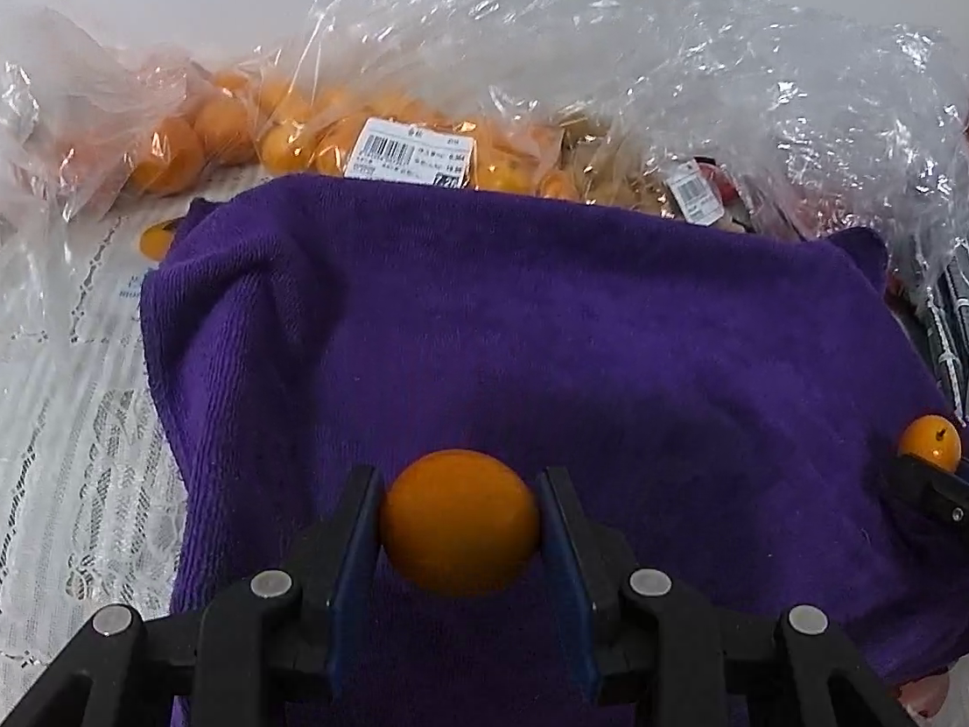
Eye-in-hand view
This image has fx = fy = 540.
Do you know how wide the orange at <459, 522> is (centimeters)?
Looks like 3.2 cm.

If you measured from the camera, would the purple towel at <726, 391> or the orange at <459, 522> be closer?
The orange.

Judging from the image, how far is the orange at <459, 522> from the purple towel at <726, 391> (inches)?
Approximately 6.3 in.

